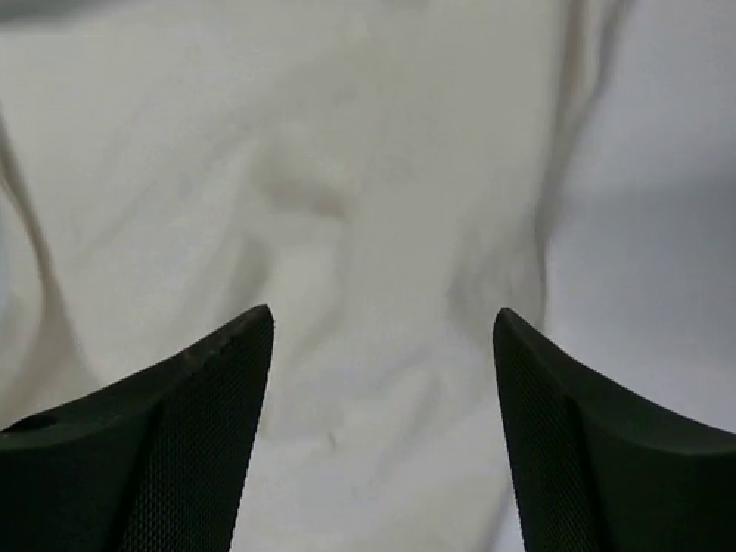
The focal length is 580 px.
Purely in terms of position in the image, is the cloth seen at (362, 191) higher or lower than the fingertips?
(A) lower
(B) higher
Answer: (B)
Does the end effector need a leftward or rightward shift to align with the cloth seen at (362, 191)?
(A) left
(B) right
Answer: (A)
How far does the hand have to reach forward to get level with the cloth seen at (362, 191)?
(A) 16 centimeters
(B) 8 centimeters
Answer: (A)
